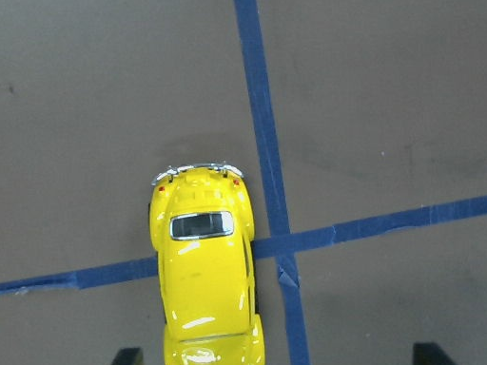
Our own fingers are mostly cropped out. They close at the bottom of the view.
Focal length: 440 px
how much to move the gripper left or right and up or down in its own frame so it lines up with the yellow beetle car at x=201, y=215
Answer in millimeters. Move the gripper 29 millimeters to the left and 46 millimeters up.
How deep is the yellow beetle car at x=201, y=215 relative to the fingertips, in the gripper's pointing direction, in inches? 1.2 inches or so.
